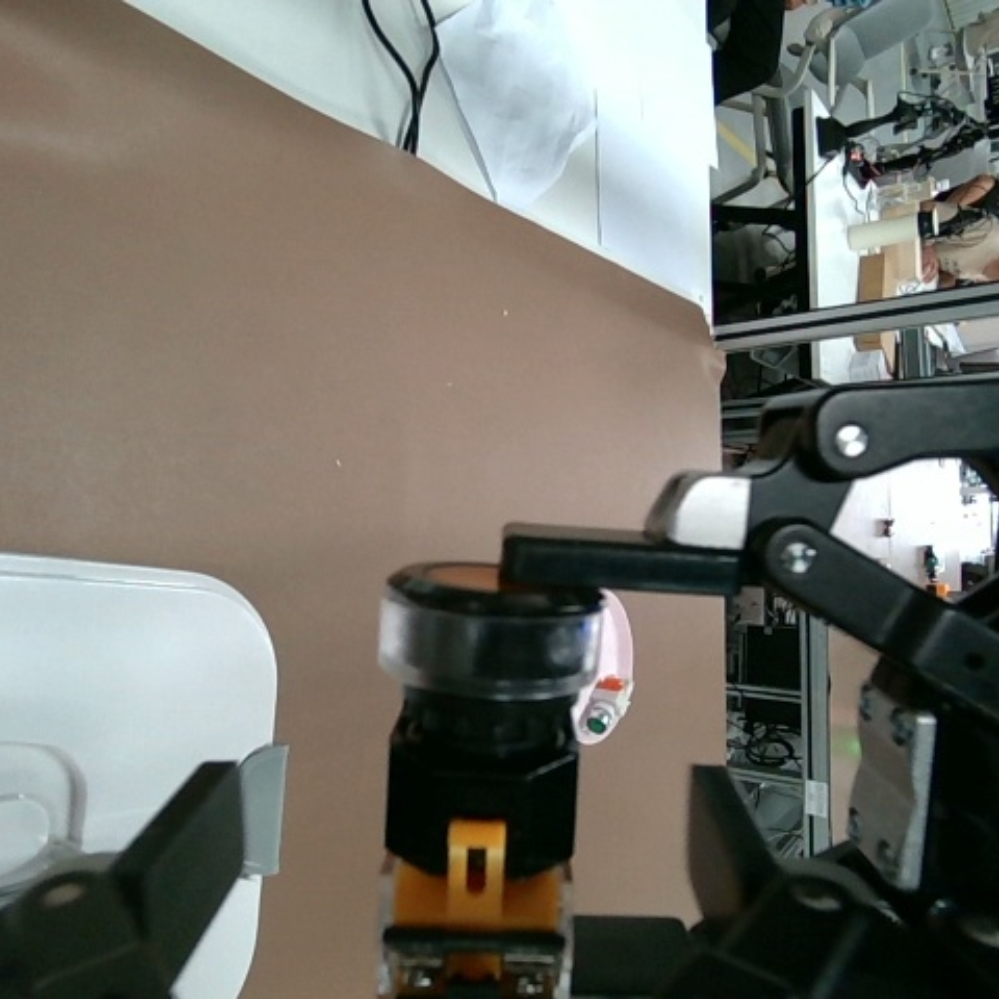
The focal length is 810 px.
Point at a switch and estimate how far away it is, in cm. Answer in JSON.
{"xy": [479, 773], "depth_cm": 11.9}
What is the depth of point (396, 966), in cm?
11.8
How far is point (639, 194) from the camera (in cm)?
113.7
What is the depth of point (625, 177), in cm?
110.2
